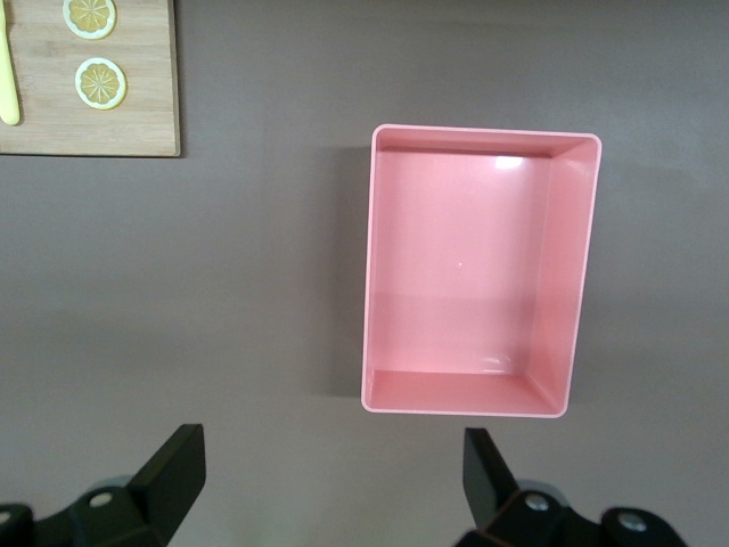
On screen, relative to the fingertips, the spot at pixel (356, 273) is higher.
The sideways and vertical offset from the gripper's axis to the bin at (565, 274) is 24.7 cm right and 2.0 cm up.
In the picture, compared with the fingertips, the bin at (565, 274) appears higher.
